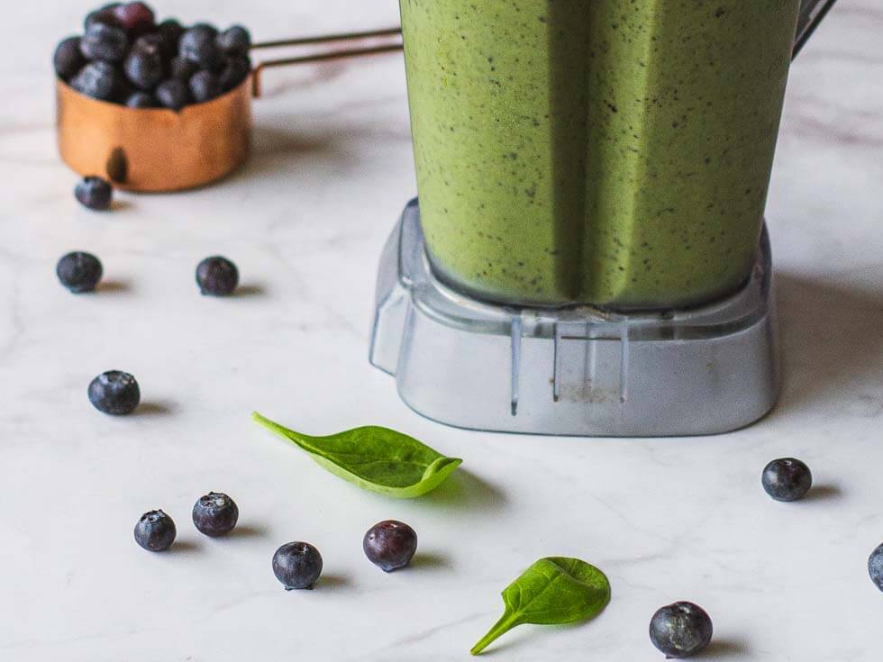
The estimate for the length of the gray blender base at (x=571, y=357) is 111 mm.
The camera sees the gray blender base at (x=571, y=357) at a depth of 727 mm.
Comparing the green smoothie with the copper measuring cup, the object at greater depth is the copper measuring cup.
